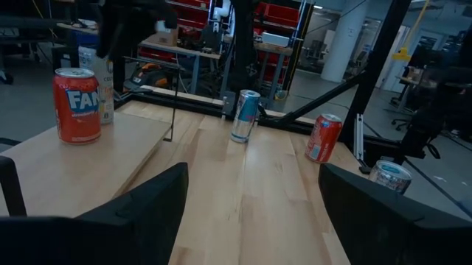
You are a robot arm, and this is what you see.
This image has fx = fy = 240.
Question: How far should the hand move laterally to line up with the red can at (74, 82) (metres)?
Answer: Maybe 0.26 m left.

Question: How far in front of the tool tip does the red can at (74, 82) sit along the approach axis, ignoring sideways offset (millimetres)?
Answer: 276 mm from the fingertips.

